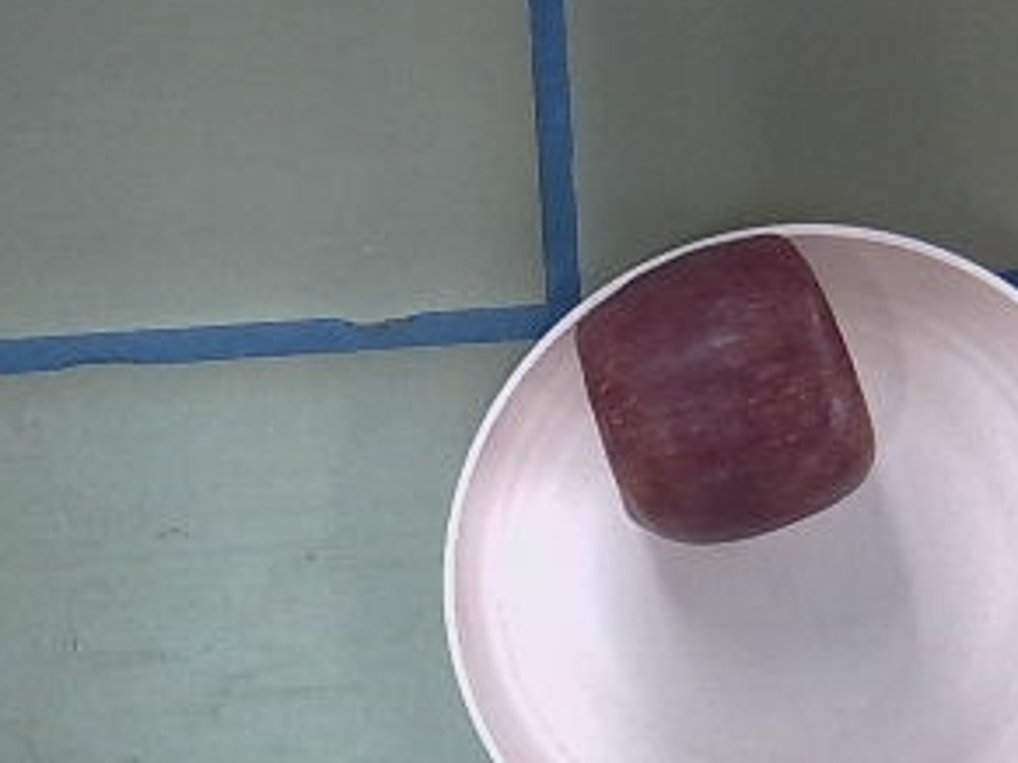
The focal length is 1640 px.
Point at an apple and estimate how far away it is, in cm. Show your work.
Position in the image: (722, 386)
Endpoints: (680, 258), (771, 530)
Apparent span = √((771 - 680)² + (530 - 258)²) = 287 px
Actual span ≈ 7.1 cm
Distance from the camera = focal length · actual span / apparent span = 1640 · 7.1 / 287 = 40.6 cm
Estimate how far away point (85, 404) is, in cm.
47.2
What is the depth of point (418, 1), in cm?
45.0
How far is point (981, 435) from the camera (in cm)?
46.5
